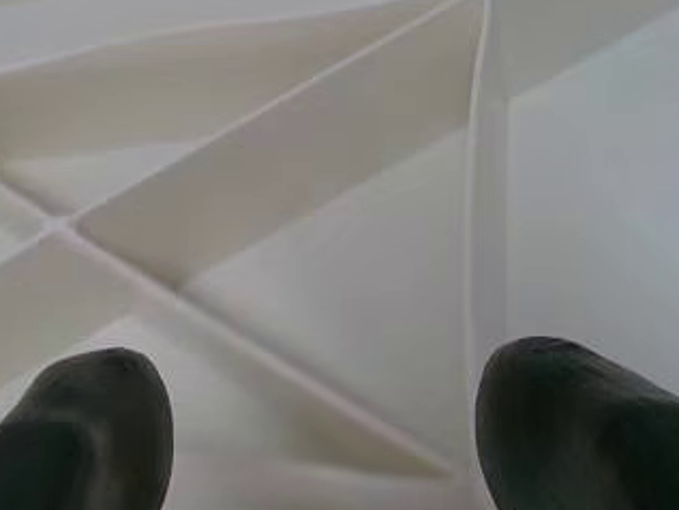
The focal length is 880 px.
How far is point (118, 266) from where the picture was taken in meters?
0.149

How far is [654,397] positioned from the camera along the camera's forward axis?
78 mm

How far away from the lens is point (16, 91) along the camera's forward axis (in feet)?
0.595

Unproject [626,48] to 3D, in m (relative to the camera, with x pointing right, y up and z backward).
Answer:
(0.050, 0.036, -0.161)

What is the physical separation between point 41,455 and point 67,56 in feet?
0.411

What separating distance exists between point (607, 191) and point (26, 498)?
11.7 centimetres

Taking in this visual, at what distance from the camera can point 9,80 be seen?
0.597 feet

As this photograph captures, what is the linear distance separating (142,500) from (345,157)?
0.291ft

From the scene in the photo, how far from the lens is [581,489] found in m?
0.076

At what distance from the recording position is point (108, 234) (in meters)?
0.151

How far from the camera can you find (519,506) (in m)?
0.089

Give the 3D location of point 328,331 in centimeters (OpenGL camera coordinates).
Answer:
(-0.2, -1.2, -14.2)

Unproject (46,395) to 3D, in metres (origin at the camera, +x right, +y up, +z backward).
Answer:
(-0.028, -0.013, -0.080)

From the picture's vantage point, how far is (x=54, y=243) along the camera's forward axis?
5.71 inches

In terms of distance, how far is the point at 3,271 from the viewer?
0.143m
